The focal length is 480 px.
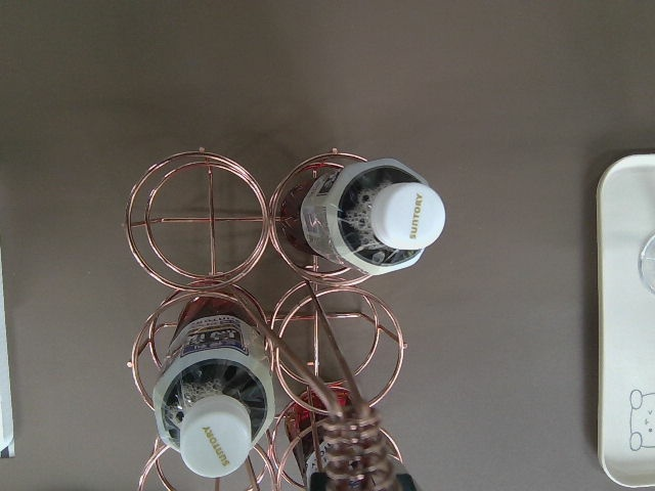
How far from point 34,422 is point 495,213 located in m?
0.455

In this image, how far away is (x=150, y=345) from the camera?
0.416 meters

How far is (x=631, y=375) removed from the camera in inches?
17.41

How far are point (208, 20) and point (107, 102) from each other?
0.111 metres

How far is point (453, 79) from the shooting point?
41.8cm

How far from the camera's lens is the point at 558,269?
434 mm

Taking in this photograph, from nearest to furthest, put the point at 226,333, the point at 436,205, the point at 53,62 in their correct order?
the point at 436,205, the point at 226,333, the point at 53,62

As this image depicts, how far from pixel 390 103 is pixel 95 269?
0.296m

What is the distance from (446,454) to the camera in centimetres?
44.3

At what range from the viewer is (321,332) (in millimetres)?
428

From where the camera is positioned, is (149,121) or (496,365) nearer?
(149,121)

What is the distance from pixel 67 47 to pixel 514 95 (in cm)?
38.9

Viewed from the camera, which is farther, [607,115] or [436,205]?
[607,115]

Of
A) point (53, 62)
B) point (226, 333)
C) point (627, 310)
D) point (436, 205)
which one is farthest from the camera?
point (627, 310)

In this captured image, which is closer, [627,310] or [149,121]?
[149,121]

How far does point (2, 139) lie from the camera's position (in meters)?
0.406

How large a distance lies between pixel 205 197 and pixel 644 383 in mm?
439

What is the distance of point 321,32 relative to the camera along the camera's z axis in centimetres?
41.0

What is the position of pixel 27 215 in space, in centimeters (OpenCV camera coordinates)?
(-26.1, -2.9, 41.1)

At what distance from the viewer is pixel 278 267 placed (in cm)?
42.2

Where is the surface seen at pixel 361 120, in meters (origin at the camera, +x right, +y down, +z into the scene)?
(0.030, -0.112, 0.417)

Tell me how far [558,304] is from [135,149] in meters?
0.402

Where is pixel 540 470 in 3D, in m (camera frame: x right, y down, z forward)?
(0.201, 0.209, 0.447)
